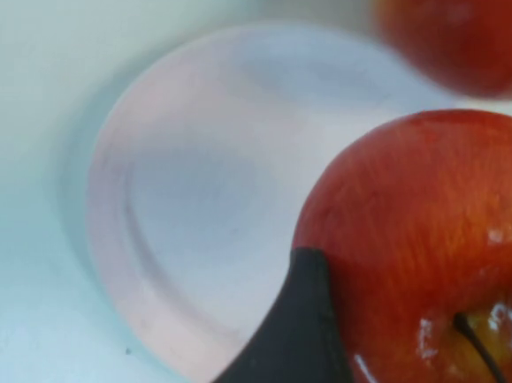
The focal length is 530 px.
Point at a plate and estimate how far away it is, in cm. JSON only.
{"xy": [215, 148], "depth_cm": 24.9}
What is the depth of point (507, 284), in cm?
10.2
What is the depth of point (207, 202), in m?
0.258
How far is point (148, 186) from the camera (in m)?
0.258
